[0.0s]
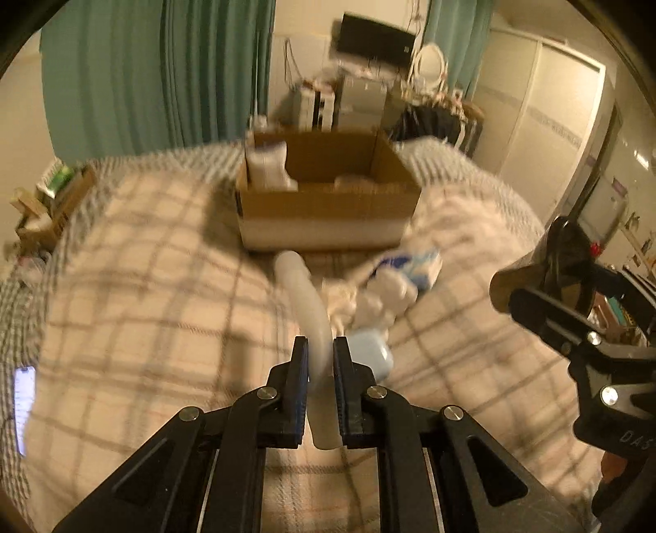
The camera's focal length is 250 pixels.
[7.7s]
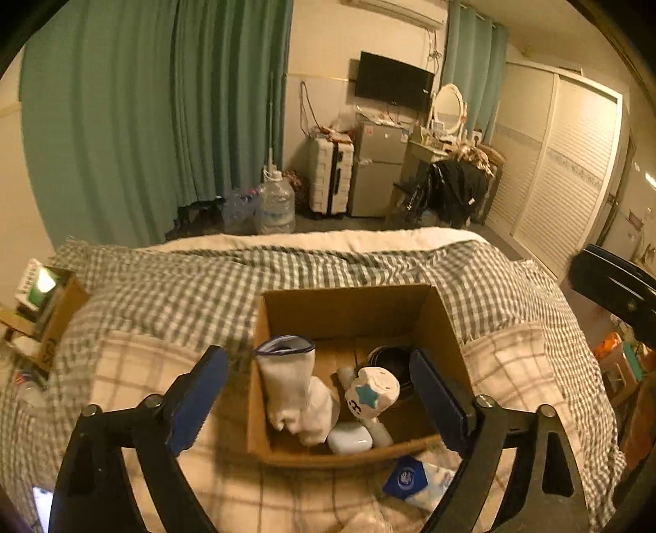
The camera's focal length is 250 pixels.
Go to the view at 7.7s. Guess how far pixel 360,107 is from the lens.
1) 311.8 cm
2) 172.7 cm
2

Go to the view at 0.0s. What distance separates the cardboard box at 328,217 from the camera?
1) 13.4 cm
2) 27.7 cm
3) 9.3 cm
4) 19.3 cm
2

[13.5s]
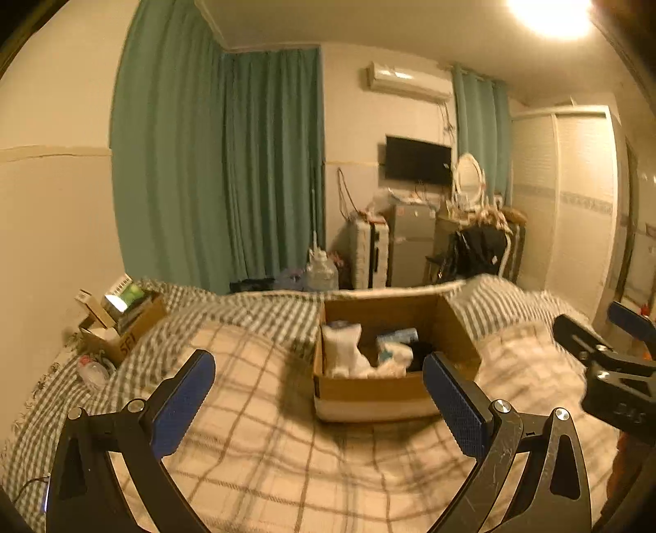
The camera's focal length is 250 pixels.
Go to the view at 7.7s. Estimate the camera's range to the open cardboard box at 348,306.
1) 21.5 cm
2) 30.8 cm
2

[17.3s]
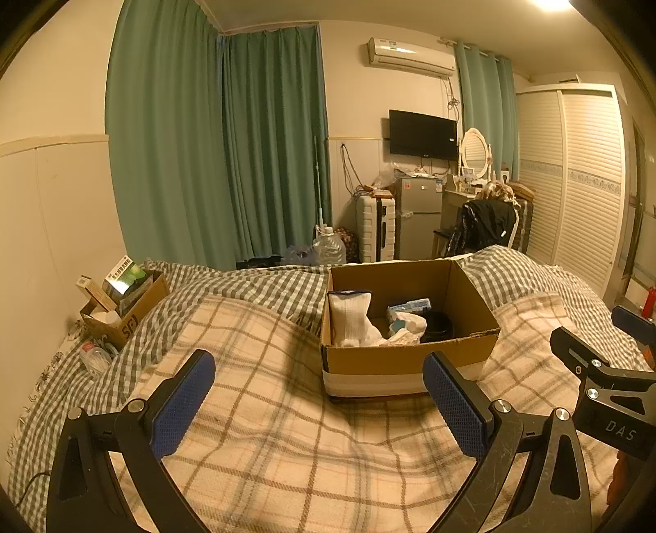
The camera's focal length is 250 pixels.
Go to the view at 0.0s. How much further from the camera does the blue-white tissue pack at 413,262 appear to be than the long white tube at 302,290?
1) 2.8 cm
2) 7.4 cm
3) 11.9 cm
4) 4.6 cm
3

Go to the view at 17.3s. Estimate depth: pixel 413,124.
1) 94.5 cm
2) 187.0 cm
2

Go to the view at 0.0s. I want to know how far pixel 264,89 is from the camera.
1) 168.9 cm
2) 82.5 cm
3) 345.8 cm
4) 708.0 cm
1

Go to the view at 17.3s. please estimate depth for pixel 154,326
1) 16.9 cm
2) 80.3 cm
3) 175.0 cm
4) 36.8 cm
4

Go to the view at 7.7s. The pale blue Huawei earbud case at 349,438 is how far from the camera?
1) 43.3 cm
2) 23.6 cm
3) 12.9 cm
2

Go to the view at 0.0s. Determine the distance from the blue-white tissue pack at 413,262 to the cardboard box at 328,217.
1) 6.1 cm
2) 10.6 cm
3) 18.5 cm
2

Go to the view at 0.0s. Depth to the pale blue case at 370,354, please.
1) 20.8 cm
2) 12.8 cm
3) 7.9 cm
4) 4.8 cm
1

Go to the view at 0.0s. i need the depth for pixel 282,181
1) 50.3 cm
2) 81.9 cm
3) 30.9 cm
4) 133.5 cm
3

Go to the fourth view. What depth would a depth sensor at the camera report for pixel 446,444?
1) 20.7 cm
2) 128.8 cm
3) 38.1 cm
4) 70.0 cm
1

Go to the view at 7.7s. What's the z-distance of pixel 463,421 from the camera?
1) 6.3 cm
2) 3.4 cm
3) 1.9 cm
1

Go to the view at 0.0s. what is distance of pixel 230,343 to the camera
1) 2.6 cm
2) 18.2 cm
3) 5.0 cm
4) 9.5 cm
2

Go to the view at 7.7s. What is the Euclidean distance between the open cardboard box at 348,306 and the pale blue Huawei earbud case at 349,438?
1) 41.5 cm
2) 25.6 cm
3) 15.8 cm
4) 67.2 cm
3

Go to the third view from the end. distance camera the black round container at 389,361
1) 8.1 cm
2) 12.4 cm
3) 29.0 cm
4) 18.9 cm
3

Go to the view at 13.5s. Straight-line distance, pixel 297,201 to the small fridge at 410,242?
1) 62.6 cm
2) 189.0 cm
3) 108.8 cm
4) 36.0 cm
3

